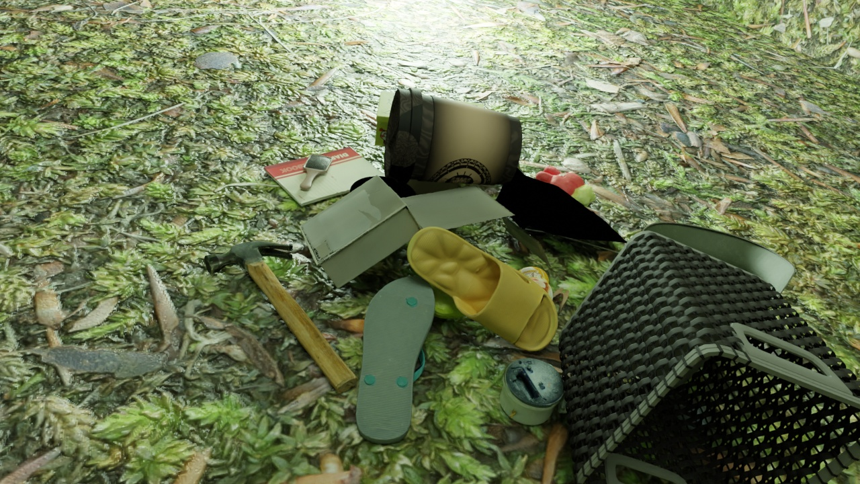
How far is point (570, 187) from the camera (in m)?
1.302
